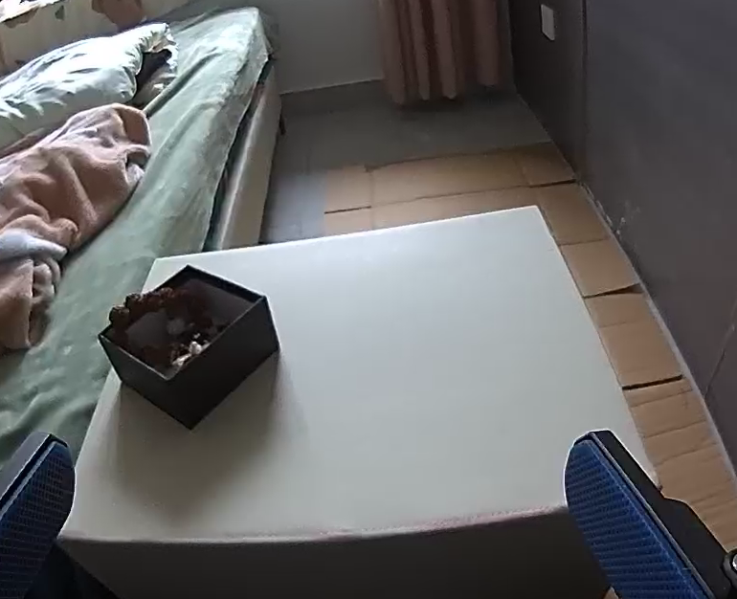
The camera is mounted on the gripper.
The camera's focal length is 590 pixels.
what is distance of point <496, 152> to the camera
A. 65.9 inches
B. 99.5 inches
A. 65.9 inches
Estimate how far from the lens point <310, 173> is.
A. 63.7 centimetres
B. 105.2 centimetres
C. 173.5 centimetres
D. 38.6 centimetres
C. 173.5 centimetres
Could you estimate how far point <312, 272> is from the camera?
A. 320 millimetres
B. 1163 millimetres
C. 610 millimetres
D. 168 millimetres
C. 610 millimetres
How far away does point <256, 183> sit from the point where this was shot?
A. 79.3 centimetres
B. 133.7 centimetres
B. 133.7 centimetres
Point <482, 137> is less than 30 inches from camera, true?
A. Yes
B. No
B. No
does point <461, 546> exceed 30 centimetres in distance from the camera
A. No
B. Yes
B. Yes
